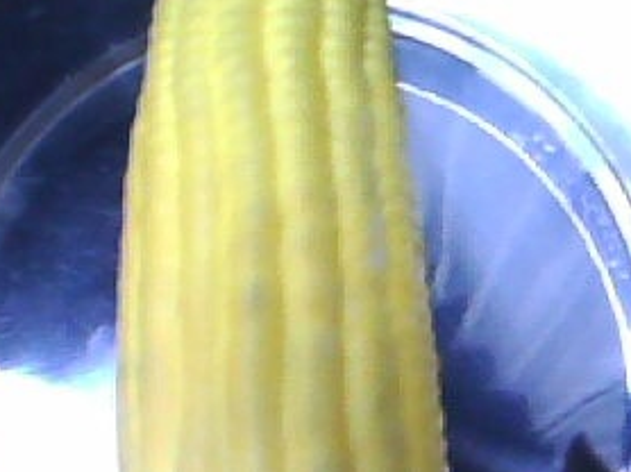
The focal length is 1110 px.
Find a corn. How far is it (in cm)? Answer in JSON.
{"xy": [293, 400], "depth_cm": 11.4}
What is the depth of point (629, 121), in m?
0.191
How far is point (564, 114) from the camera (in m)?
0.195
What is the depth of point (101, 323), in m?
0.195
